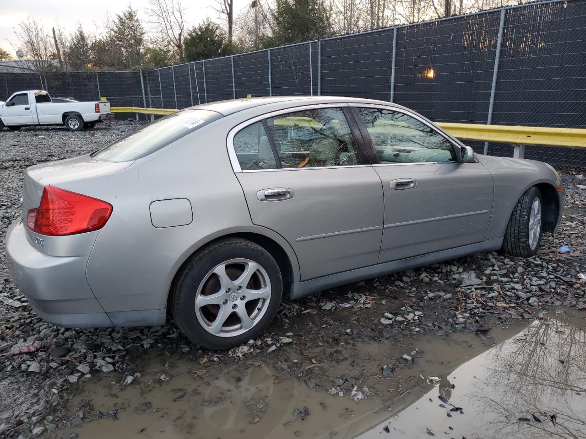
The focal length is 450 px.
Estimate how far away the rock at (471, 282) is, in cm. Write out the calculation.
Opposite edges: (461, 282), (481, 280)
Actual size: about 18.1 cm
Size in pixels = sqrt((481 - 461)^2 + (282 - 280)^2) = 20 px
Depth = focal length * actual size / size in pixels = 450 * 18.1 / 20 = 407.3 cm
